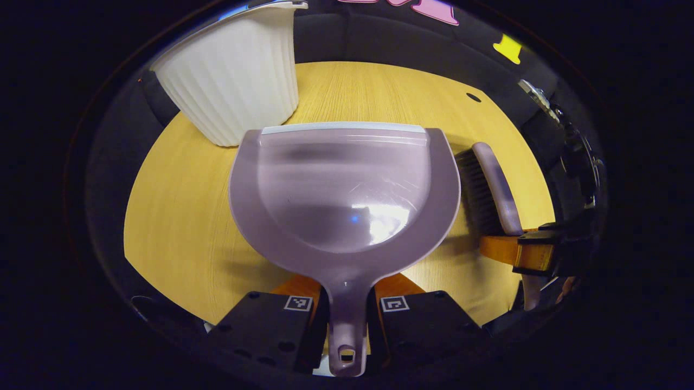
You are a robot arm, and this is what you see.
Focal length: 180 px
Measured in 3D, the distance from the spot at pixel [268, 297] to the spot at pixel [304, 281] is 3 cm.
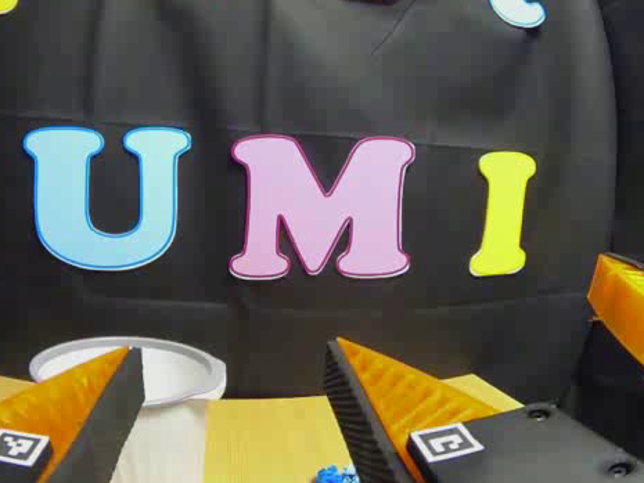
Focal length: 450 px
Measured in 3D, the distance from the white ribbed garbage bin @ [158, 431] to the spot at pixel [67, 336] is 52 cm.
